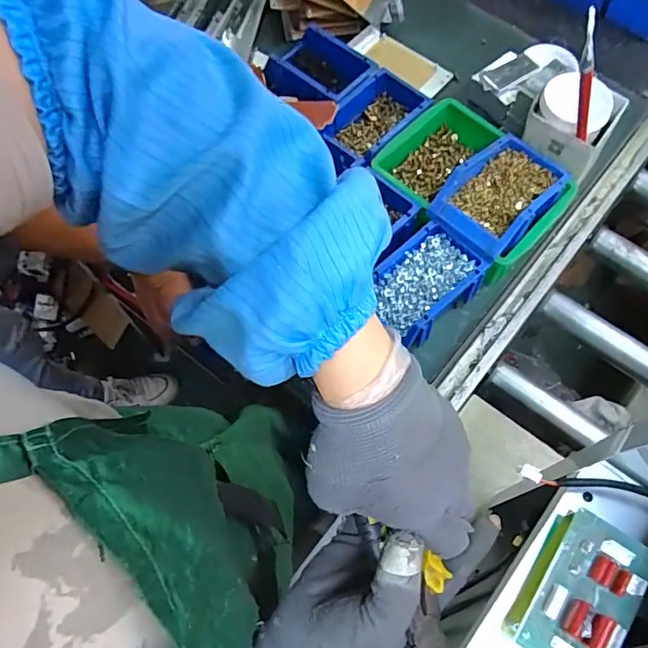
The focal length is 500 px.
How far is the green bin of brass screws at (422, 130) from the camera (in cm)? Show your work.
Opposite edges: (392, 185), (473, 111)
Physical size across the line of sight ≈ 16.1 cm
Size in pixels = sqrt((473 - 392)^2 + (185 - 111)^2) = 110 px
Depth = focal length * physical size / size in pixels = 500 * 16.1 / 110 = 73.2 cm
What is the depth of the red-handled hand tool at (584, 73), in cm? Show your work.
Opposite edges: (590, 6), (582, 141)
Physical size across the line of sight ≈ 15.8 cm
Size in pixels = sqrt((590 - 582)^2 + (141 - 6)^2) = 135 px
Depth = focal length * physical size / size in pixels = 500 * 15.8 / 135 = 58.5 cm
